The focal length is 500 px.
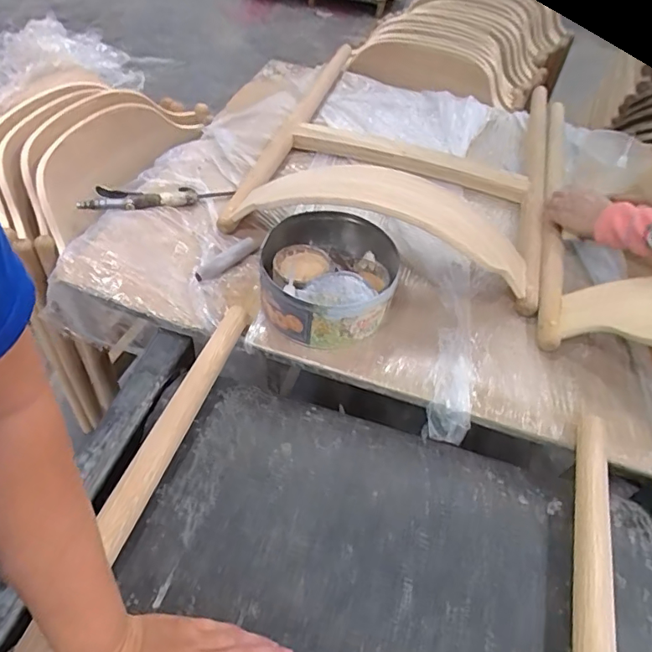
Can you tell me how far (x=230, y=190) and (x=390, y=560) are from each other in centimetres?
67.1

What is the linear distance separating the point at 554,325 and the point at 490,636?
1.315 feet

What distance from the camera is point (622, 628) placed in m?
0.504

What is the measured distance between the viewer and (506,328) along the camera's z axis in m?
0.727

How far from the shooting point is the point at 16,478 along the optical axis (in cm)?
31.9

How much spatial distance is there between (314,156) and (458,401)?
61.8 cm

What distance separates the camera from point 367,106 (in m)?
1.150

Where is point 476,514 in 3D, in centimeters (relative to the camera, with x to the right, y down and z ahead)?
(17.0, 21.4, 56.4)

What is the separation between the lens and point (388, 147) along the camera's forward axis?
967mm

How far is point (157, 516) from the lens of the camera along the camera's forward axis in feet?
1.771

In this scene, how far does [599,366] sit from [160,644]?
2.054 ft

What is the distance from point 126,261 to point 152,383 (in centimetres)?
21.5

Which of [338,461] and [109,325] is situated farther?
[109,325]

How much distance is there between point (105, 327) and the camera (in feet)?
2.566

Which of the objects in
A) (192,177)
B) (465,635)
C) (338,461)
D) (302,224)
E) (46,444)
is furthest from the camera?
(192,177)

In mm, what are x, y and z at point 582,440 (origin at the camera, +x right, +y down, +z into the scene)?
(305, 136, 591)

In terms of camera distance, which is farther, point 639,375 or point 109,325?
point 109,325

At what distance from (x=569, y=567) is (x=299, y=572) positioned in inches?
11.40

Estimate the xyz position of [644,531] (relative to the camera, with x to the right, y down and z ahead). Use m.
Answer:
(0.360, 0.233, 0.563)

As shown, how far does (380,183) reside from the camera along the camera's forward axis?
71.7 centimetres

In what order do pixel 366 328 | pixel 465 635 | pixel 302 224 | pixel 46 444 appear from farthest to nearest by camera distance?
1. pixel 302 224
2. pixel 366 328
3. pixel 465 635
4. pixel 46 444

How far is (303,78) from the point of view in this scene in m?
1.234

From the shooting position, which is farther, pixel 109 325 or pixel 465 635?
pixel 109 325
